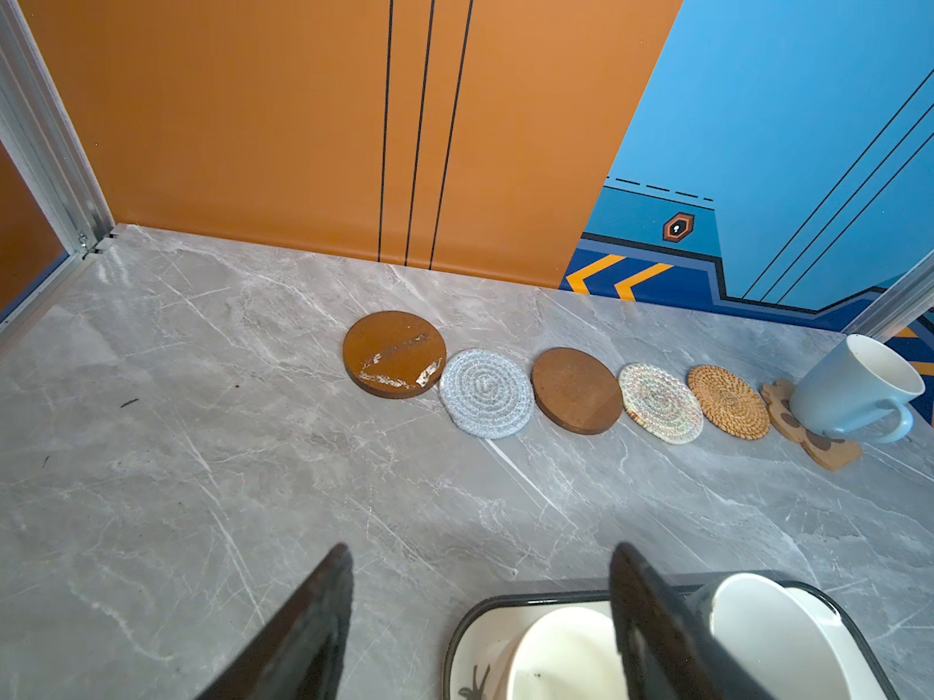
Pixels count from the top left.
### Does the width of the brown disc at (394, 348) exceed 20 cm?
No.

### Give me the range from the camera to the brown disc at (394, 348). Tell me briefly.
Measured from the camera, the brown disc at (394, 348) is 42.2 cm away.

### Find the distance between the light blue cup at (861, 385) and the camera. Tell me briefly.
From the viewpoint of this photo, the light blue cup at (861, 385) is 43.5 cm away.

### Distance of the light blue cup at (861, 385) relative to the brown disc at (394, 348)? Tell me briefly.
The brown disc at (394, 348) and the light blue cup at (861, 385) are 51.7 cm apart.

